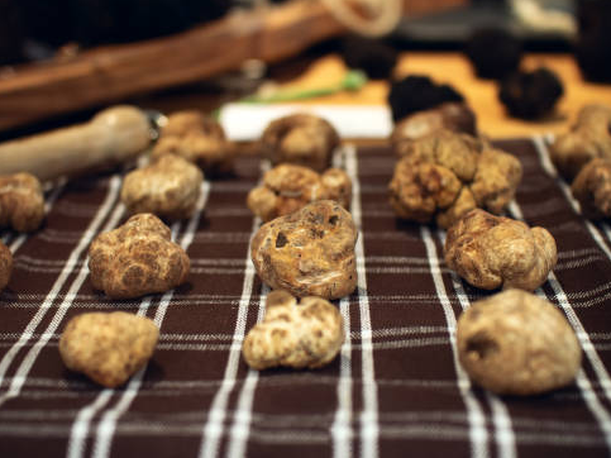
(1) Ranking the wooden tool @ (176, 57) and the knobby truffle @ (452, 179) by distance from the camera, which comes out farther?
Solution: the wooden tool
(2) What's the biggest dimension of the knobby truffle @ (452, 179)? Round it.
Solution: approx. 7 centimetres
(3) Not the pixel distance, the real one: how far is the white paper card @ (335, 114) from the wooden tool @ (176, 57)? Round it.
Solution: approx. 12 centimetres
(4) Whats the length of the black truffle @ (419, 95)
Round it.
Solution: approx. 5 centimetres
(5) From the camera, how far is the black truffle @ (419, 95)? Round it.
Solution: approx. 63 centimetres
